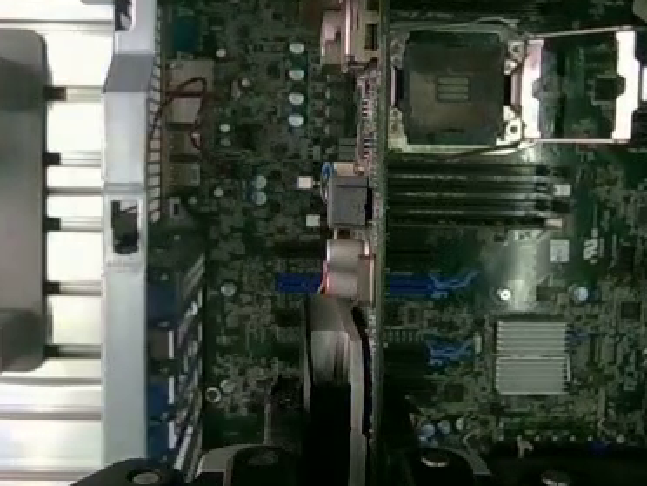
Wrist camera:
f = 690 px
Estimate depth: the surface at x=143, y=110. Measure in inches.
9.7 in

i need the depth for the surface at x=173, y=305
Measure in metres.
0.296 m

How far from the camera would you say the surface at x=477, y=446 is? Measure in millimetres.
429 mm

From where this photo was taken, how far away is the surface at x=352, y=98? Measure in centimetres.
39.3 cm

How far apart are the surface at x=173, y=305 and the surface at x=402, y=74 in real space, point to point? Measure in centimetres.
19.3 cm

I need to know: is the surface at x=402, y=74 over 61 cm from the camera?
Nope

